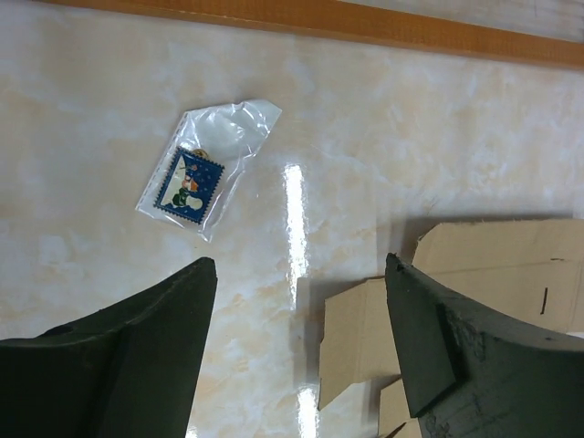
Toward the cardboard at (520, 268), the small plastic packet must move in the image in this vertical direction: down.
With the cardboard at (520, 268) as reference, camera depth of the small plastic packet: closer.
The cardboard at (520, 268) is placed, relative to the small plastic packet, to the right in this shot.
